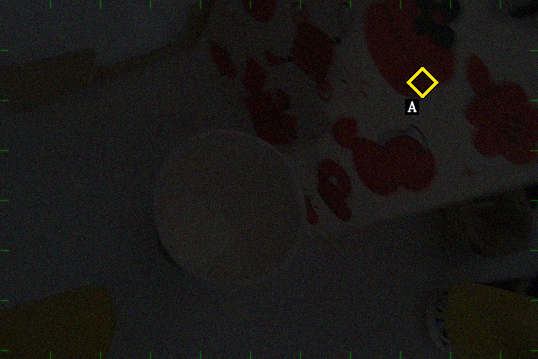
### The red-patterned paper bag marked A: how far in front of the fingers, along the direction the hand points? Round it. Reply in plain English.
12 centimeters or so.

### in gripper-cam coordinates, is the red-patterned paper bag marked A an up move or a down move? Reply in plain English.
Move the hand up.

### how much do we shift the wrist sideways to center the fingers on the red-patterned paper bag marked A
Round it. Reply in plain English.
Looks like 7 centimeters right.

